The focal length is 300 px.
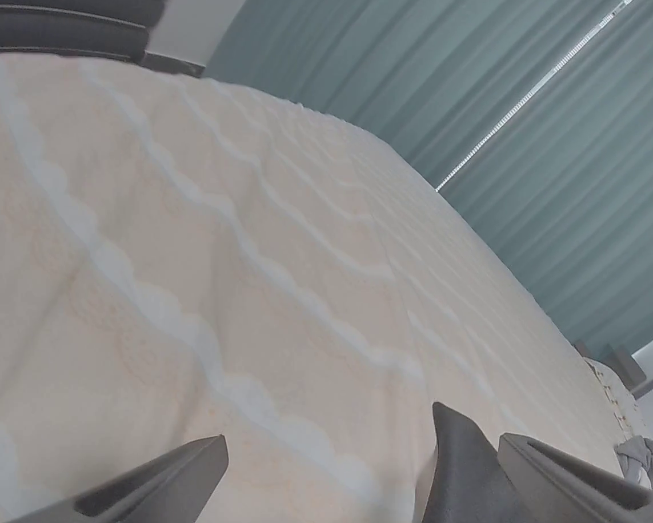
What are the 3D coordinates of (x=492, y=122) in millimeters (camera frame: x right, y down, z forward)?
(810, -723, 1302)

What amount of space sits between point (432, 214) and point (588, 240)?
1297 mm

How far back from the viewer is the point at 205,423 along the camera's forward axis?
86 mm

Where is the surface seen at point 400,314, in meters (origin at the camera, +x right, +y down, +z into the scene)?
(0.054, 0.038, 0.212)

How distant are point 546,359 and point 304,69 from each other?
1.783 metres

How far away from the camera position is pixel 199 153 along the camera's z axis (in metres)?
0.197

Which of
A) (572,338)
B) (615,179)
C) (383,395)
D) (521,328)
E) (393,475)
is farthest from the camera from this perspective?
(572,338)

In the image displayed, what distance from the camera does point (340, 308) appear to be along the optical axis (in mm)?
174

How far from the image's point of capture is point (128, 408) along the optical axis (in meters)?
0.075

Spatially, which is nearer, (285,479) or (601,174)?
(285,479)

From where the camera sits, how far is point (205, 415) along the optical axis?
87 millimetres

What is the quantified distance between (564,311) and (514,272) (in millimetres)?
422

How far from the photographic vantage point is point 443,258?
0.446m

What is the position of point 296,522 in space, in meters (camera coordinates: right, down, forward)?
(-0.012, 0.084, 0.075)

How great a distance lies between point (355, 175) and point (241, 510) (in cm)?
41.8

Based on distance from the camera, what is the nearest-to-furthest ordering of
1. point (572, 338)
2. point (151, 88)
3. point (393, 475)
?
1. point (393, 475)
2. point (151, 88)
3. point (572, 338)

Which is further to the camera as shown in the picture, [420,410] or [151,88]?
[151,88]

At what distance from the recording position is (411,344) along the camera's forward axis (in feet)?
0.635

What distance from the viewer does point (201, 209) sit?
0.525 feet

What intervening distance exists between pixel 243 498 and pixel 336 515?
3.5 cm

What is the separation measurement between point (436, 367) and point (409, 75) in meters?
1.619

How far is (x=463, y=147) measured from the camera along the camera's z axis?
1396 mm

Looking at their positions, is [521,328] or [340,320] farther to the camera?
[521,328]
